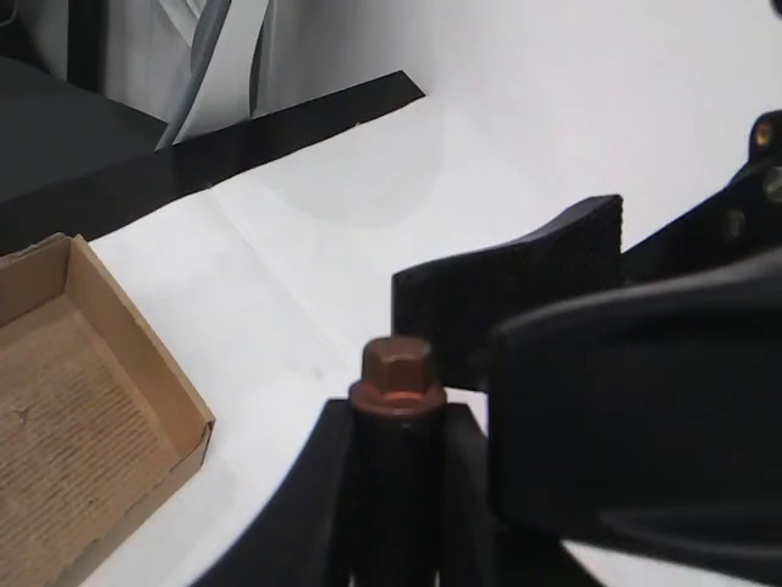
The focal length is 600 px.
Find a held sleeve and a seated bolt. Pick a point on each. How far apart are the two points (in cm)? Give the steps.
Held sleeve: pixel (394, 527), depth: about 10.2 cm
Seated bolt: pixel (394, 368), depth: about 10.2 cm
Difference across the image: about 2.7 cm
Depth difference = 10.2 - 10.2 = 0.0 cm
Total distance = sqrt(difference across the image^2 + depth difference^2) = sqrt(2.7^2 + 0.0^2) = 2.7 cm
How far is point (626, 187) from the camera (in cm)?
56.7
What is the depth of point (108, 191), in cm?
46.8
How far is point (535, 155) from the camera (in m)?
0.619
